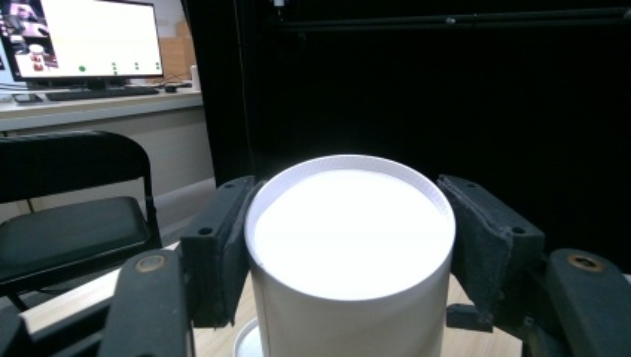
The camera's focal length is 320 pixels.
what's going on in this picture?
a dark two-jawed gripper is holding a white cylindrical object over a light wooden surface, with a chair and a desk in the background.
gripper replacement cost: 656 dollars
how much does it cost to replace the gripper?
replacing the gripper costs 656 dollars.
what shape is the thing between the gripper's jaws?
round, like a cylinder
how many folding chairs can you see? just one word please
one
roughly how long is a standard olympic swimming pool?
50 metres
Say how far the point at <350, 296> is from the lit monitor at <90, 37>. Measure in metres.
1.869 metres.
